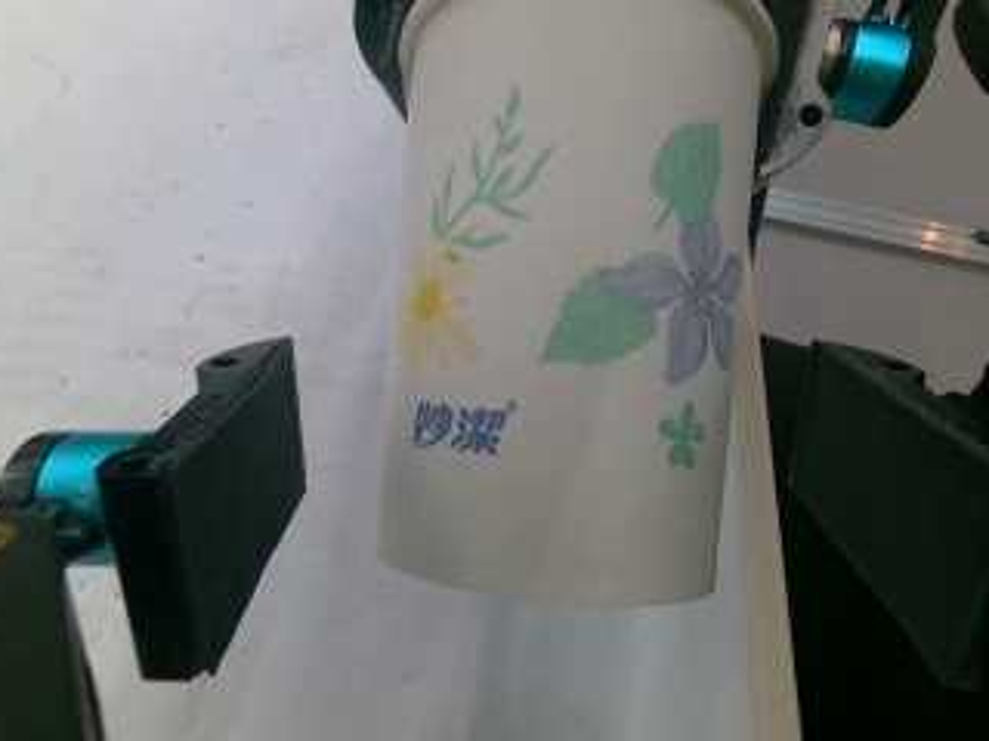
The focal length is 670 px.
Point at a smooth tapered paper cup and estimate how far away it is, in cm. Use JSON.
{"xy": [582, 100], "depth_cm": 8.3}
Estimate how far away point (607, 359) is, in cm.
8.3
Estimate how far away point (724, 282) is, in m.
0.090
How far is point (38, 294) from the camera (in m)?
0.237
